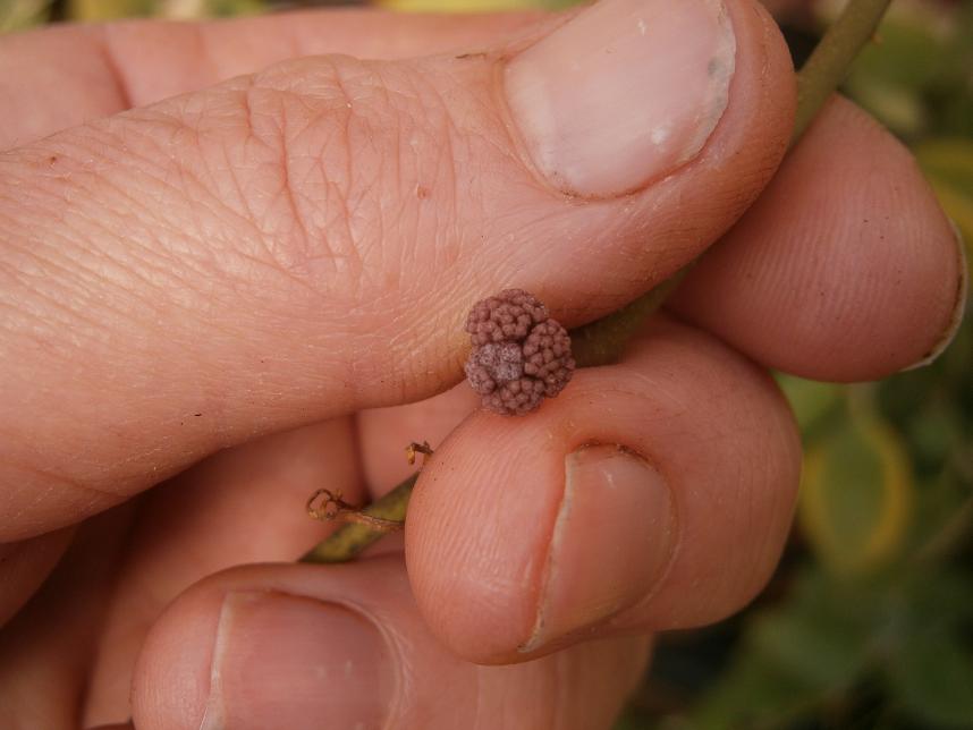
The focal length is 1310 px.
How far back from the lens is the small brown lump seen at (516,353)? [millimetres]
I'd estimate 74 millimetres.

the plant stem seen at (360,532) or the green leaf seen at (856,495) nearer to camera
It looks like the plant stem is nearer.

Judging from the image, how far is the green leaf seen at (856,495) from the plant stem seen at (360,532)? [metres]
Around 0.056 metres.

